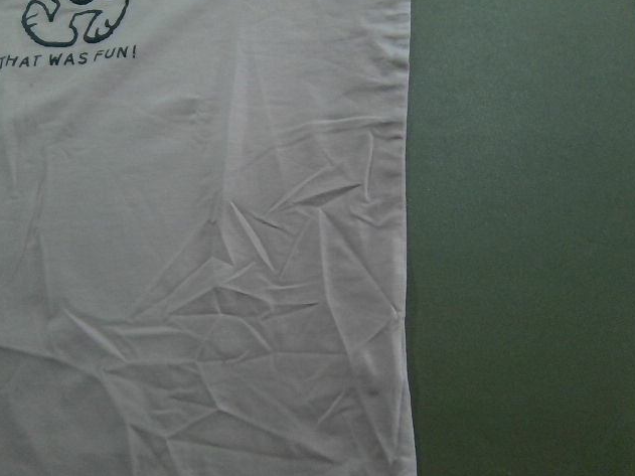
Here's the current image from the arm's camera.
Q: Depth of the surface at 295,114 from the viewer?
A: 29.6 cm
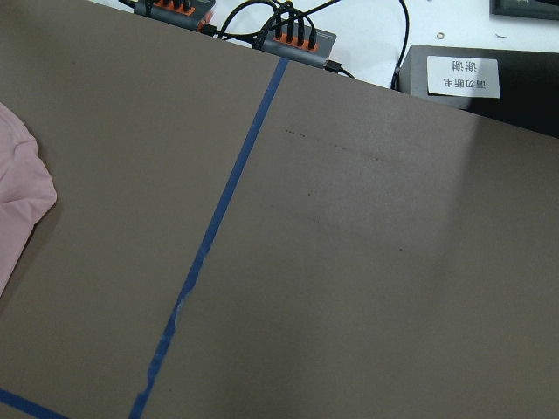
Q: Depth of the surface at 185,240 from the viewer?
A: 38.8 cm
